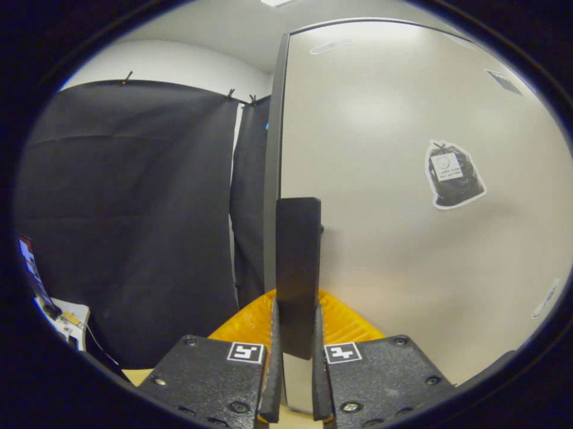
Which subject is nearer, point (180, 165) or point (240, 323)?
point (240, 323)

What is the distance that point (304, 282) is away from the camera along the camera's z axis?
0.358ft

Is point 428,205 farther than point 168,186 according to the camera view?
No

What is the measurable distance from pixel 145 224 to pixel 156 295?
245 millimetres

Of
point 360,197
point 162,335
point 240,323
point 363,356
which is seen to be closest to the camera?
point 363,356

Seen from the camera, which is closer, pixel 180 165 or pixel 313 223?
pixel 313 223

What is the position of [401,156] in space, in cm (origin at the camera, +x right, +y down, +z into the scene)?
(7.8, -4.6, 10.7)

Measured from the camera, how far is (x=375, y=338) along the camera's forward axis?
66 mm

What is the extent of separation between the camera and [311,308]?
4.14 inches

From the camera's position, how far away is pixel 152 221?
44.8 centimetres

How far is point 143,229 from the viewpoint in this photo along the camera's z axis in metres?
0.44

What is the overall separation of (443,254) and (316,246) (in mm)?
84

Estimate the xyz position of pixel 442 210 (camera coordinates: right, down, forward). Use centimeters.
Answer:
(9.7, -0.4, 9.0)

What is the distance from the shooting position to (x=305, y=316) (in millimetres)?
106

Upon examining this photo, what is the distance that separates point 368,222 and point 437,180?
5.9 centimetres

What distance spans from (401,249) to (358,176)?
65mm

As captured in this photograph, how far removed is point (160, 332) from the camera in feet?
1.31

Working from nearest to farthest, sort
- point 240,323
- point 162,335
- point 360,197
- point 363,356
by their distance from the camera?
1. point 363,356
2. point 240,323
3. point 360,197
4. point 162,335

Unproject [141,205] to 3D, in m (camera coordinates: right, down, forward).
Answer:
(-0.430, -0.034, 0.444)

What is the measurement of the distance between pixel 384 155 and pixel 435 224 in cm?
6.4

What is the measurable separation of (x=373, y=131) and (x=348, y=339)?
15.3 centimetres

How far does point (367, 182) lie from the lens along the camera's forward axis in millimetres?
123

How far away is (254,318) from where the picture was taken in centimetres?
9.6
